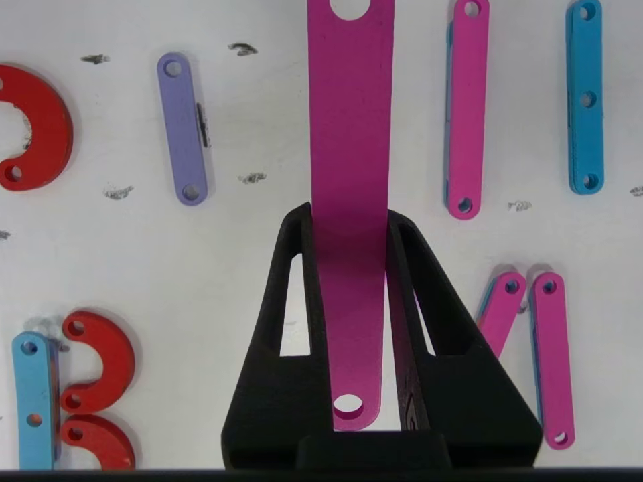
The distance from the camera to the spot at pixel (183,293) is 11in.
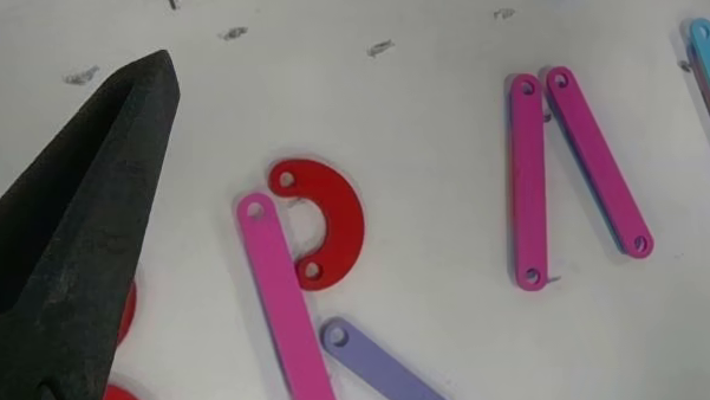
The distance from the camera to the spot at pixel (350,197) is 17in.
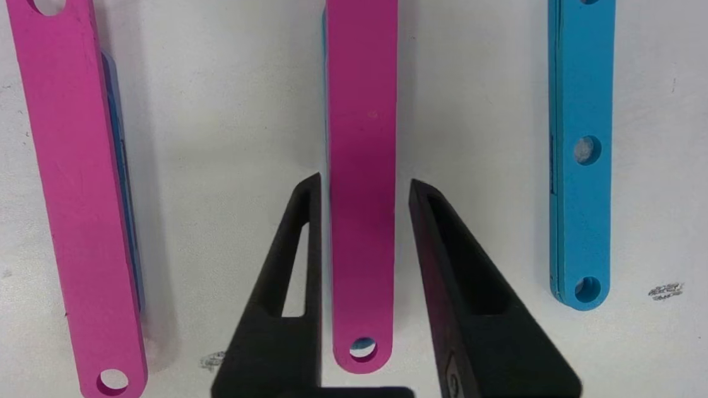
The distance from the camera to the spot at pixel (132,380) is 5in.
